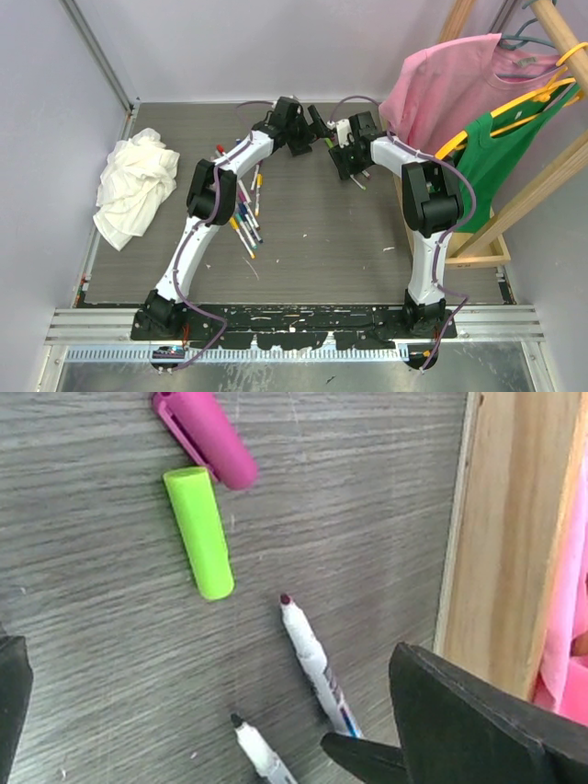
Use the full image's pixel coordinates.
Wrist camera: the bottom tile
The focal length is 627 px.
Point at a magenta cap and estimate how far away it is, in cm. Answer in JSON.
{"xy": [206, 424], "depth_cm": 16.4}
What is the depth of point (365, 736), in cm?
31.0
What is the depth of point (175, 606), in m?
0.188
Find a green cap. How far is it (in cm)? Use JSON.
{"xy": [200, 531], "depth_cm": 17.3}
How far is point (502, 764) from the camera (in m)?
0.091
